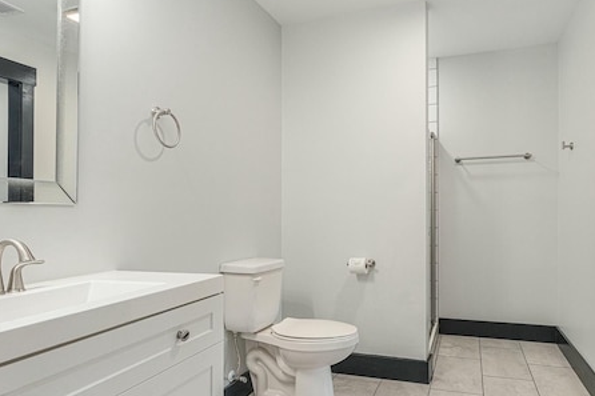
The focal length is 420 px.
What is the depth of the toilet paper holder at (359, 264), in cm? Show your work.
Edge pixels: (346, 265), (375, 265)
Real span ≈ 18.7 cm
Apparent span = 375 − 346 = 29 px
Depth = focal length × real span / apparent span = 420 × 18.7 / 29 = 270.8 cm
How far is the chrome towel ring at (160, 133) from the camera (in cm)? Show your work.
Edge pixels: (157, 106), (172, 149)
Real span ≈ 18.8 cm
Apparent span = √((172 − 157)² + (149 − 106)²) = 46 px
Depth = focal length × real span / apparent span = 420 × 18.8 / 46 = 171.7 cm
